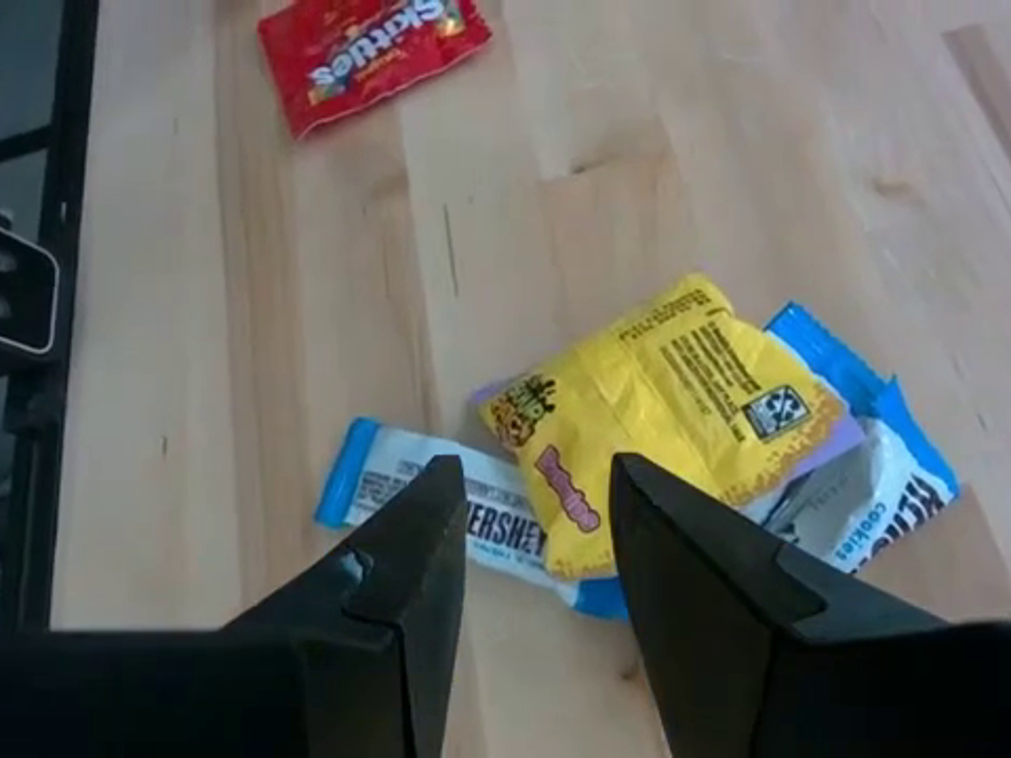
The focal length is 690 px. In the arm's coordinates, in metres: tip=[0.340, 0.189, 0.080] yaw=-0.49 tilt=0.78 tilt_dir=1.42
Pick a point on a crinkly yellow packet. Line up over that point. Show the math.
Crinkly yellow packet: at (683, 388)
Spot straight below the gripper: (626, 552)
Error right in the image ≈ 0.020 m
Error up in the image ≈ 0.035 m
Image right, in the arm's axes = (cos(yaw), sin(yaw)) = (cos(-0.49), sin(-0.49)) = (0.882, -0.471)
Image up, in the arm's axes = (-sin(yaw), cos(yaw)) = (0.471, 0.882)
Move = error right × image right + error up × image up = 0.020 × (0.882, -0.471) + 0.035 × (0.471, 0.882) = (0.034, 0.021) m
Goal = tip + move = (0.340, 0.189) + (0.034, 0.021) = (0.374, 0.210) m
Distance to move = √(0.034² + 0.021²) = 0.040 m
Lined up already (within 0.02 m)? 0.040 ≥ 0.02, so no
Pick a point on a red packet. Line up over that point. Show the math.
Red packet: at (350, 49)
Spot straight below the gripper: (626, 552)
Error right in the image ≈ -0.091 m
Error up in the image ≈ 0.190 m
Image right, in the arm's axes = (cos(yaw), sin(yaw)) = (cos(-0.49), sin(-0.49)) = (0.882, -0.471)
Image up, in the arm's axes = (-sin(yaw), cos(yaw)) = (0.471, 0.882)
Move = error right × image right + error up × image up = -0.091 × (0.882, -0.471) + 0.190 × (0.471, 0.882) = (0.009, 0.210) m
Goal = tip + move = (0.340, 0.189) + (0.009, 0.210) = (0.349, 0.399) m
Distance to move = √(0.009² + 0.210²) = 0.210 m
Lined up already (within 0.02 m)? 0.210 ≥ 0.02, so no
